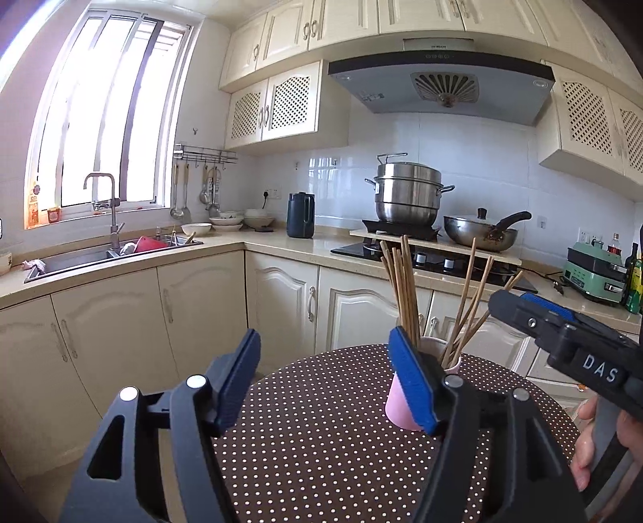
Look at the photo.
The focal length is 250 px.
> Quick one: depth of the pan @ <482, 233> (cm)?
70
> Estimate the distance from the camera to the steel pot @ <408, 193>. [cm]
86
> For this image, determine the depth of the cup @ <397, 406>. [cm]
28
